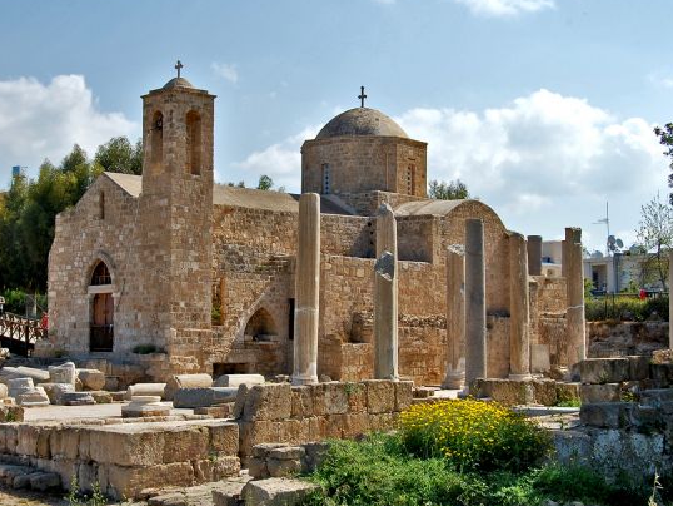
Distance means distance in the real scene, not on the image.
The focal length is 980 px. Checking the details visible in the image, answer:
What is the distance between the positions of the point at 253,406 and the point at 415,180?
68.0 ft

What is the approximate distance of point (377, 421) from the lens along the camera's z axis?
1392cm

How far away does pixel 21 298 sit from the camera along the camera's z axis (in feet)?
123

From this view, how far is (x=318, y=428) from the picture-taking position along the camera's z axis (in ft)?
42.6

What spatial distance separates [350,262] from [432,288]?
333 cm

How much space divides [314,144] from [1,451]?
67.3 ft

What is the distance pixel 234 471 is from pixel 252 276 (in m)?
13.8

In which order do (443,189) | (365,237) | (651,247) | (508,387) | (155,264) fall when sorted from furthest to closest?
(443,189)
(651,247)
(365,237)
(155,264)
(508,387)

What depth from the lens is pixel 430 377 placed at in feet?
91.5

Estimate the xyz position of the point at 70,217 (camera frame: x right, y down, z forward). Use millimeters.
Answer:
(-7320, -982, 26969)

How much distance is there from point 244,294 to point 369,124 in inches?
353

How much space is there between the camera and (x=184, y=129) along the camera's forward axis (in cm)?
2399

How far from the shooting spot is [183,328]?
23.4 m

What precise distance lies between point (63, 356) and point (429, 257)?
10851 mm

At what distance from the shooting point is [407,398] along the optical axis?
571 inches

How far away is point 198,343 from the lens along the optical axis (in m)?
23.6

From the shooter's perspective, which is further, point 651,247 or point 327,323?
point 651,247

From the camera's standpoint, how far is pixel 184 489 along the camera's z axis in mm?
10833

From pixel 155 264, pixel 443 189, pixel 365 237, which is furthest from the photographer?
pixel 443 189

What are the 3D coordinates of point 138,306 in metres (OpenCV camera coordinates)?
(-4.84, 1.30, 23.97)

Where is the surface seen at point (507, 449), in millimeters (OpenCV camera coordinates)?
(1612, 1848, 9334)

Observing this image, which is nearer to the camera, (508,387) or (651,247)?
(508,387)

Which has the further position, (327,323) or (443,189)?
(443,189)
